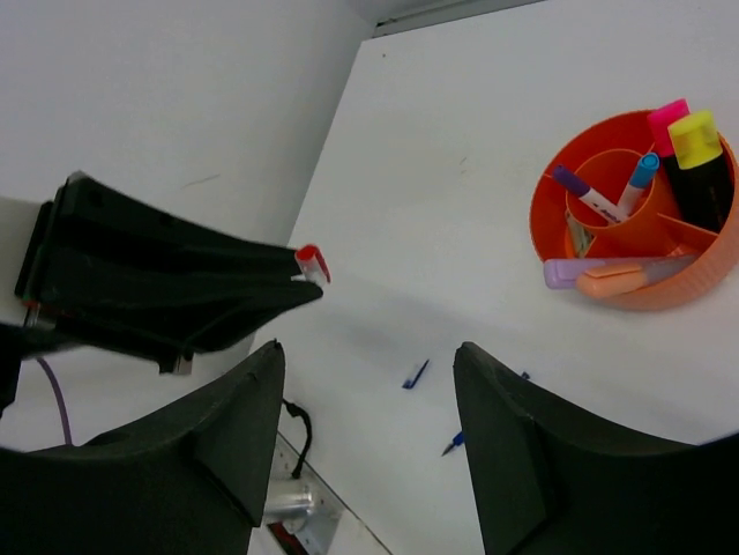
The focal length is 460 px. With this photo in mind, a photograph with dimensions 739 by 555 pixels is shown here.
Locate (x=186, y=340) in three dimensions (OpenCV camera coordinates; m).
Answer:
(-0.104, 0.031, 0.245)

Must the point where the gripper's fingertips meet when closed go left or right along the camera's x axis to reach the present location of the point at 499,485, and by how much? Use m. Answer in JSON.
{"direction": "right", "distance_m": 0.029}

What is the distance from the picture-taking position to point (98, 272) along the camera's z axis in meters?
0.201

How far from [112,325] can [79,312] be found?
0.019m

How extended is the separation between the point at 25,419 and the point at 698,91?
3.302ft

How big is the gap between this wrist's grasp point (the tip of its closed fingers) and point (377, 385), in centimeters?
47.8

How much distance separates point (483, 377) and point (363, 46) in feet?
2.853

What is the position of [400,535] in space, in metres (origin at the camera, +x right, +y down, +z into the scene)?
(0.026, 0.296, 0.529)

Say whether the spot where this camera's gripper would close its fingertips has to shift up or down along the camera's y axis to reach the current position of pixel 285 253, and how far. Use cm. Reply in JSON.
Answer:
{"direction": "up", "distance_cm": 3.7}

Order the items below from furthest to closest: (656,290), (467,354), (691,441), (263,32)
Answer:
(263,32)
(691,441)
(656,290)
(467,354)

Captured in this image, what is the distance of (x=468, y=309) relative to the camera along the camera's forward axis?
1.761 ft

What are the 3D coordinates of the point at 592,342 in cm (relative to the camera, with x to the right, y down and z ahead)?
(20.3, 5.6, 42.7)

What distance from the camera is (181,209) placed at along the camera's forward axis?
81.9 cm

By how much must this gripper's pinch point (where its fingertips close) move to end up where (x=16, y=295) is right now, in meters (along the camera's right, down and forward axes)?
(-0.153, -0.016, 0.045)

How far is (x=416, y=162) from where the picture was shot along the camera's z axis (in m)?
0.662

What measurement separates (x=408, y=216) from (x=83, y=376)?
62.5 centimetres

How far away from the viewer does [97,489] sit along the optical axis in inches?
1.92

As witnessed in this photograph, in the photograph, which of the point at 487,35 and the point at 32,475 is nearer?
the point at 32,475

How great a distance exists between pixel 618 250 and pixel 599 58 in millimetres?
265

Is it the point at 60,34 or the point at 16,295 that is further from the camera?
the point at 60,34

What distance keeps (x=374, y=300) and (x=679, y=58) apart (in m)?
0.442

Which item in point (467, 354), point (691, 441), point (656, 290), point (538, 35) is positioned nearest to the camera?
point (467, 354)

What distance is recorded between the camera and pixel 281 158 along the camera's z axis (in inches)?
35.81

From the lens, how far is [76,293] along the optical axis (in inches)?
7.57

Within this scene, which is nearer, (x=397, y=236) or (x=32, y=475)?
(x=32, y=475)

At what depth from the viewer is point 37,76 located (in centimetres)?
64.6

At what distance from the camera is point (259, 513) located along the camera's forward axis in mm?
115
